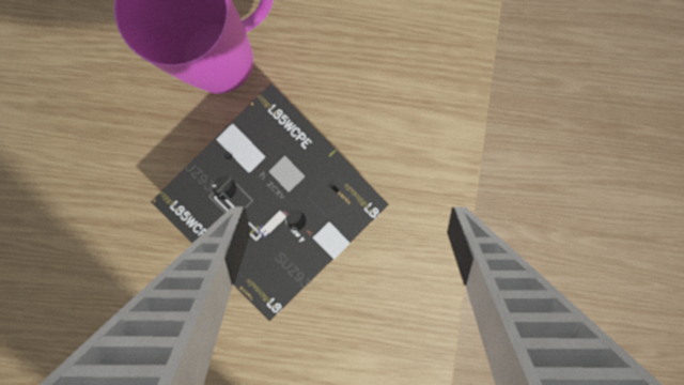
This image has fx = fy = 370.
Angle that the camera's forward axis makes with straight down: 1°
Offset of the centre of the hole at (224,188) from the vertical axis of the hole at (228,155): 3 centimetres
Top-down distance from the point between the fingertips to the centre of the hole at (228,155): 10 centimetres
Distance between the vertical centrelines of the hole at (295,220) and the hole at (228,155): 7 centimetres
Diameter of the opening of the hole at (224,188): 2 centimetres
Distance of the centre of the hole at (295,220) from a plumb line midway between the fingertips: 4 centimetres
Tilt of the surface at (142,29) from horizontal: 88°
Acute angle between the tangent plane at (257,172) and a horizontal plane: 0°
